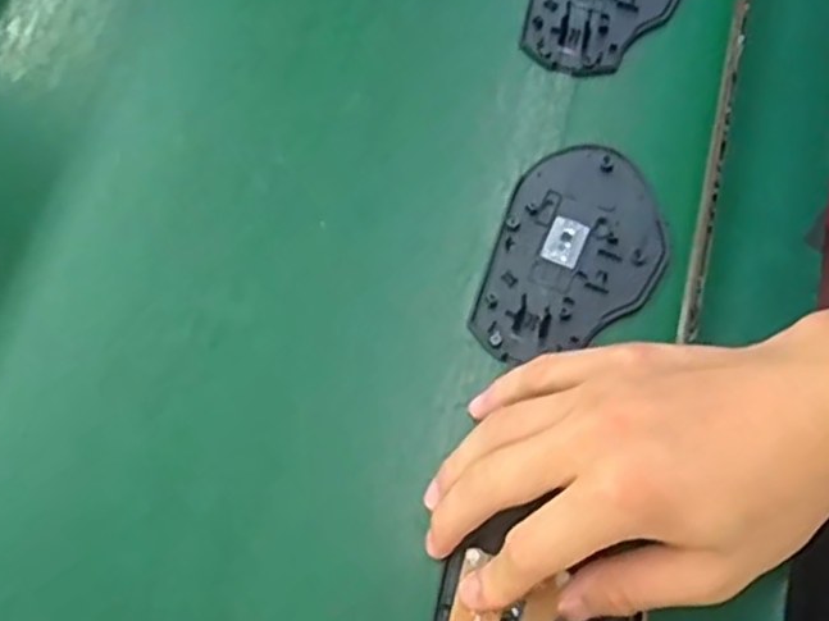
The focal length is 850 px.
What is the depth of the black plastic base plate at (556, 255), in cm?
38.4
